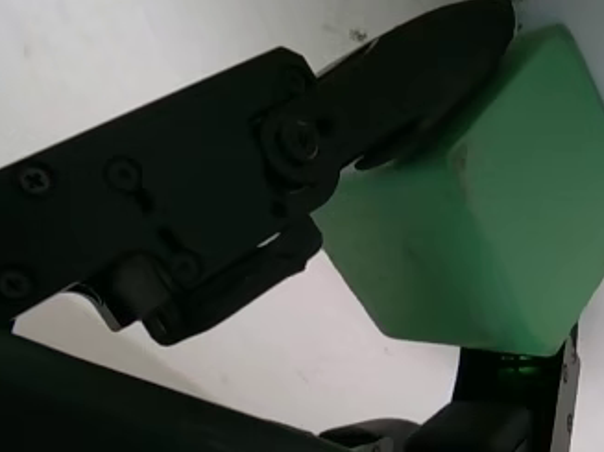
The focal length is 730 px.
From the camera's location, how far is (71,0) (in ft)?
0.830

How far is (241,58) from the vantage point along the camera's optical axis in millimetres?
220

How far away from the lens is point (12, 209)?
0.255 feet

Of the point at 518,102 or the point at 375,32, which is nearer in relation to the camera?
the point at 518,102

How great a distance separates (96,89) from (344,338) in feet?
0.511

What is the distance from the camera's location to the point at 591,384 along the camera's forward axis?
0.242 metres

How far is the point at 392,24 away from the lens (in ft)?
0.563

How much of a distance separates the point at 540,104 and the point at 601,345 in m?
0.124

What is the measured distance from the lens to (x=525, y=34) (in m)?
0.146

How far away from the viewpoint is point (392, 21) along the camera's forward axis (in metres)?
0.171

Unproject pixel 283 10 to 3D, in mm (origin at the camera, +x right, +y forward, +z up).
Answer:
(-4, 192, 54)

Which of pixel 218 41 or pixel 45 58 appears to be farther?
pixel 45 58

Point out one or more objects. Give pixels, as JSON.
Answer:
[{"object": "green block", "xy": [492, 233]}]

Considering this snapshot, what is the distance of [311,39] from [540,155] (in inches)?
3.38

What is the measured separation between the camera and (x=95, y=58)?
274mm

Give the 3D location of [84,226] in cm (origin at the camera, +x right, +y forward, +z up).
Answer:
(-2.3, 8.2, 0.0)

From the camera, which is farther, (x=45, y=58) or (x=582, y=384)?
(x=45, y=58)
